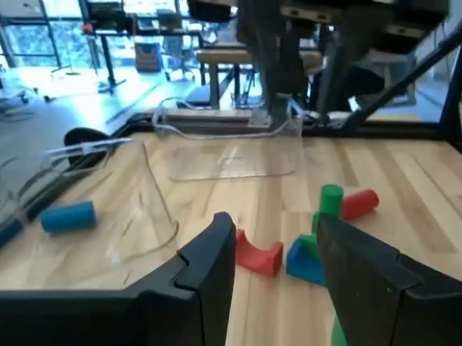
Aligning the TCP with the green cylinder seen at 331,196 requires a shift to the right.
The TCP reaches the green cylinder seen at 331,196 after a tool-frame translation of 9 cm right, 10 cm down and 26 cm forward.
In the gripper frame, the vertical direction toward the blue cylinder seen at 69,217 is down.
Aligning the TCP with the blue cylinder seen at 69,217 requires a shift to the left.
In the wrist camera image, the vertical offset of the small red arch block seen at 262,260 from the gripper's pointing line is 16 cm down.
